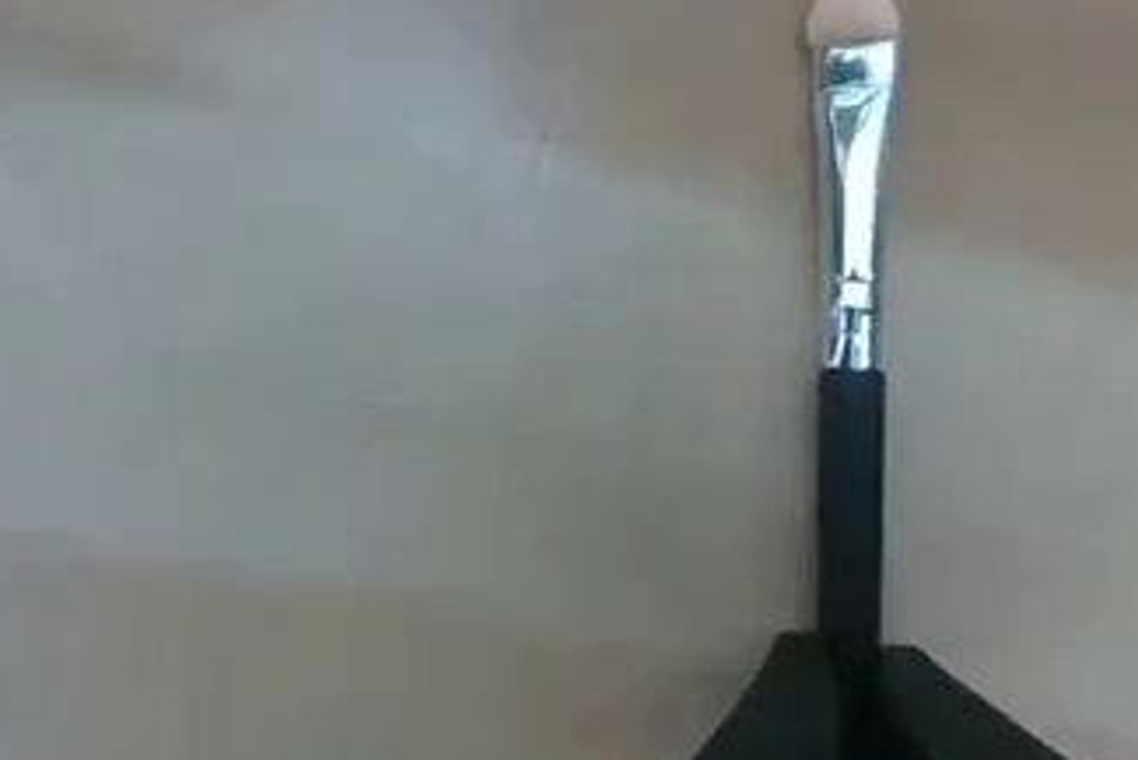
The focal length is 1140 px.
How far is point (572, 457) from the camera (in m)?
0.106
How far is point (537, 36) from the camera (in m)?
0.102
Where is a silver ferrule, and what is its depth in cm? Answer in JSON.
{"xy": [852, 64], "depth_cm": 10.5}
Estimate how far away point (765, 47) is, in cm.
10.6
